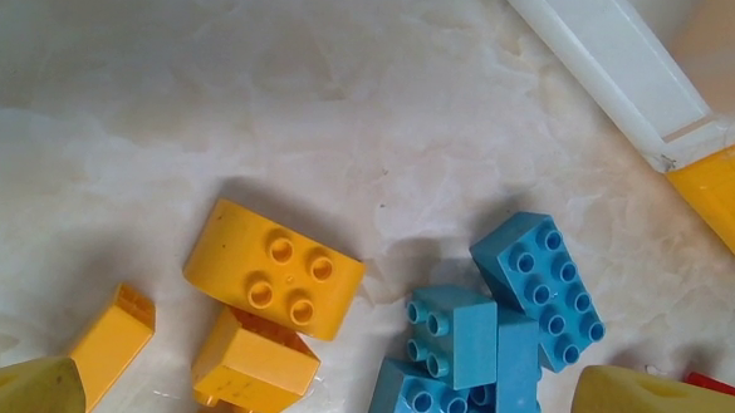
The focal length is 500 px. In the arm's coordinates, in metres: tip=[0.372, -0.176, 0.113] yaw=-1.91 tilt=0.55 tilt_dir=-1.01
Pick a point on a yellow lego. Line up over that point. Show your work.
Yellow lego: at (264, 270)
Going straight down, the gripper lands at: (247, 300)
Error right in the image ≈ 0.006 m
Error up in the image ≈ 0.010 m
Image right, in the arm's axes = (cos(yaw), sin(yaw)) = (cos(-1.91), sin(-1.91)) = (-0.333, -0.943)
Image up, in the arm's axes = (-sin(yaw), cos(yaw)) = (0.943, -0.333)
Move = error right · image right + error up · image up = 0.006 · (-0.333, -0.943) + 0.010 · (0.943, -0.333) = (0.007, -0.009) m
New position = tip + move = (0.372, -0.176) + (0.007, -0.009) = (0.379, -0.185) m
Length of the move = √(0.007² + (-0.009)²) = 0.011 m
Already lined up (within 0.02 m)? 0.011 < 0.02, so yes
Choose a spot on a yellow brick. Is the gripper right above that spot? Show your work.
Yellow brick: at (113, 340)
Going straight down, the gripper lands at: (247, 300)
Error right in the image ≈ -0.041 m
Error up in the image ≈ -0.007 m
Image right, in the arm's axes = (cos(yaw), sin(yaw)) = (cos(-1.91), sin(-1.91)) = (-0.333, -0.943)
Image up, in the arm's axes = (-sin(yaw), cos(yaw)) = (0.943, -0.333)
Move = error right · image right + error up · image up = -0.041 · (-0.333, -0.943) + (-0.007) · (0.943, -0.333) = (0.007, 0.041) m
New position = tip + move = (0.372, -0.176) + (0.007, 0.041) = (0.379, -0.135) m
Length of the move = √(0.007² + 0.041²) = 0.042 m
Lined up (within 0.02 m)? 0.042 ≥ 0.02, so no
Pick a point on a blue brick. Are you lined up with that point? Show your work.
Blue brick: at (524, 261)
Going straight down, the gripper lands at: (247, 300)
Error right in the image ≈ 0.114 m
Error up in the image ≈ 0.007 m
Image right, in the arm's axes = (cos(yaw), sin(yaw)) = (cos(-1.91), sin(-1.91)) = (-0.333, -0.943)
Image up, in the arm's axes = (-sin(yaw), cos(yaw)) = (0.943, -0.333)
Move = error right · image right + error up · image up = 0.114 · (-0.333, -0.943) + 0.007 · (0.943, -0.333) = (-0.031, -0.110) m
New position = tip + move = (0.372, -0.176) + (-0.031, -0.110) = (0.341, -0.286) m
Length of the move = √((-0.031)² + (-0.110)²) = 0.114 m
Lined up (within 0.02 m)? 0.114 ≥ 0.02, so no
